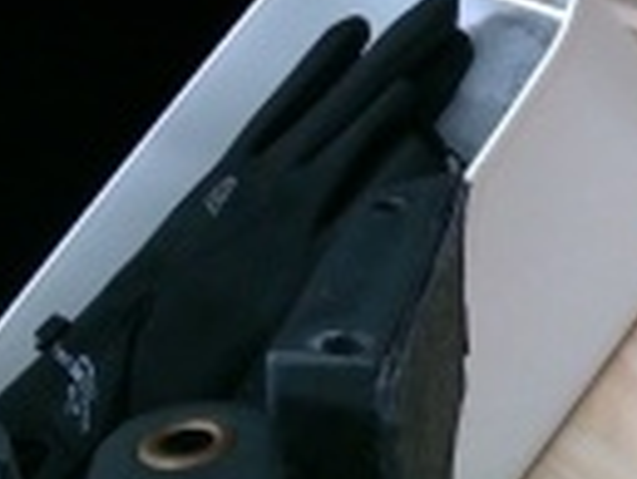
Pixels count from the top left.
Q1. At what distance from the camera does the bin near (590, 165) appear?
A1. 29.0 cm

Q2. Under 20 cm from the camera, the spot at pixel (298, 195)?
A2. No

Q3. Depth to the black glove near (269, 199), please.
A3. 35.5 cm

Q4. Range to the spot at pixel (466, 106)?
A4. 35.7 cm

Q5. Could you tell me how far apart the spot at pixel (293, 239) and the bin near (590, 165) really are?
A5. 9.6 cm

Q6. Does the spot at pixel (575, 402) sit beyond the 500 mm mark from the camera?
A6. No

